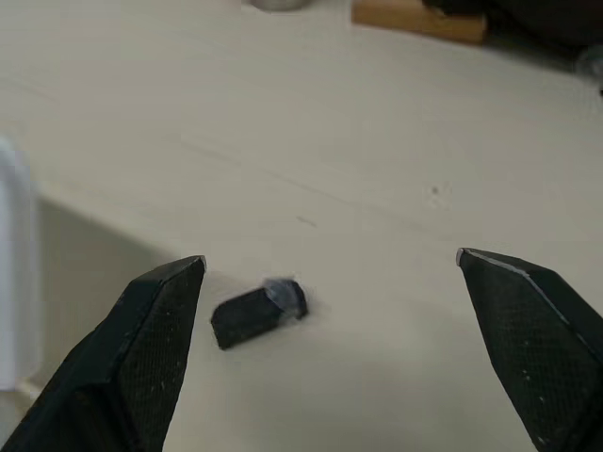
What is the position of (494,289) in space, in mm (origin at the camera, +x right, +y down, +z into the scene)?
(45, 14, 85)

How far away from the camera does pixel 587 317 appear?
63 mm

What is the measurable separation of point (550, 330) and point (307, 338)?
0.107m

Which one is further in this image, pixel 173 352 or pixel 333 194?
pixel 333 194

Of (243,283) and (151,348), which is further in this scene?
(243,283)

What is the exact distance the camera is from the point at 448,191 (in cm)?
22.7

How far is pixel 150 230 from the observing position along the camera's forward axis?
0.647ft

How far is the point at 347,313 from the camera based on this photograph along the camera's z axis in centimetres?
16.7

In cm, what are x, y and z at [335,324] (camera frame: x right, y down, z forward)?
(1.6, 4.3, 16.4)

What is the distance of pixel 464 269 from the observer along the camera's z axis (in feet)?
0.329

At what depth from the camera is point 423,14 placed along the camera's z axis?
340 millimetres

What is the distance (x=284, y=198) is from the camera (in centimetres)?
21.9

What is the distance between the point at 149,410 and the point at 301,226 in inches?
5.72

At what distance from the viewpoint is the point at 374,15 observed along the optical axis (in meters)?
0.368

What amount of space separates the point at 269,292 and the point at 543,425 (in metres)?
0.109

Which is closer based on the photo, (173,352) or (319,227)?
(173,352)

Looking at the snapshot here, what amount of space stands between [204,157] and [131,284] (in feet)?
0.572

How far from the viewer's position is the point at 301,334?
162 mm

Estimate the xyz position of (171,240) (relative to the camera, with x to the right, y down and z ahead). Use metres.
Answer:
(-0.067, 0.007, 0.194)

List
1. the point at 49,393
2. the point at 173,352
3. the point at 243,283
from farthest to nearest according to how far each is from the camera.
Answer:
the point at 243,283
the point at 173,352
the point at 49,393

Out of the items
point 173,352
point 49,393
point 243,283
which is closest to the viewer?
point 49,393
